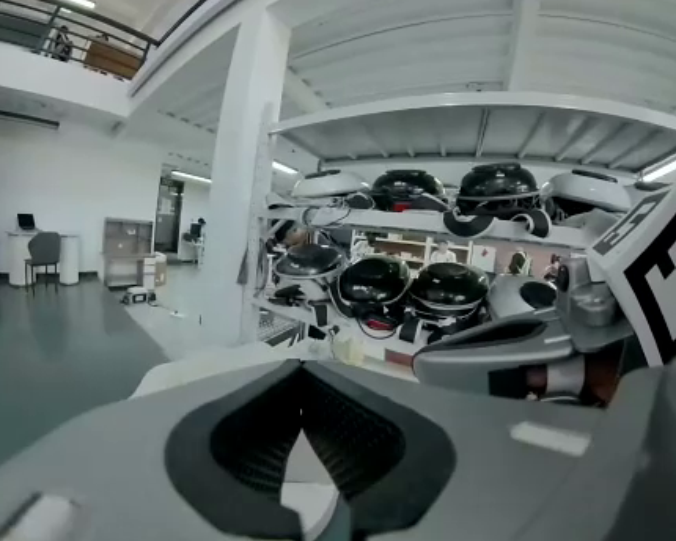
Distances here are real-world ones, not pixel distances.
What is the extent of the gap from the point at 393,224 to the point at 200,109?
119.77 inches

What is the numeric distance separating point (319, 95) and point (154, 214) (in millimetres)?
3458

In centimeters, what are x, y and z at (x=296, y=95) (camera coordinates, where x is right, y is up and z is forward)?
(-34.7, 167.0, 189.2)

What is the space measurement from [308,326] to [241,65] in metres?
1.671

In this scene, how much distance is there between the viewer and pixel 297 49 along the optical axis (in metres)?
1.450

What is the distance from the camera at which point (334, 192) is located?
956 mm

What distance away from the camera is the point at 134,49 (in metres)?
1.595

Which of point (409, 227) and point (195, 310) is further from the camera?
point (195, 310)

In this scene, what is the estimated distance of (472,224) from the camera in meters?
0.629

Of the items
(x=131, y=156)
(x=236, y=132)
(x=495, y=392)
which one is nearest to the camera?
(x=495, y=392)

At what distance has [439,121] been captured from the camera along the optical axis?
0.814 meters

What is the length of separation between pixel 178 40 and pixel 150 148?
8.962 feet

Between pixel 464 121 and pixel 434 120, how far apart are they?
0.118 metres

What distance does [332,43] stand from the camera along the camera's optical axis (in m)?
1.380

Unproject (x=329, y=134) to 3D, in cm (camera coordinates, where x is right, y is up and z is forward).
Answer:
(-2.6, 65.4, 104.0)

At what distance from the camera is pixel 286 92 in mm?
1833

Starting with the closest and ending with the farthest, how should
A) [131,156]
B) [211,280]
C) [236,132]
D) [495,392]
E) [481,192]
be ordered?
[495,392]
[481,192]
[236,132]
[211,280]
[131,156]

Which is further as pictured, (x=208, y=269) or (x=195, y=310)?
(x=195, y=310)

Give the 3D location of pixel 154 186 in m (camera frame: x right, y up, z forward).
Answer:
(-3.214, 1.468, 3.279)

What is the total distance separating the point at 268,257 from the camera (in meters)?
1.126

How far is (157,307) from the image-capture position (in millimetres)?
2822

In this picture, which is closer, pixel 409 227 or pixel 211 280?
pixel 409 227

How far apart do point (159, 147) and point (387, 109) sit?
4437 millimetres
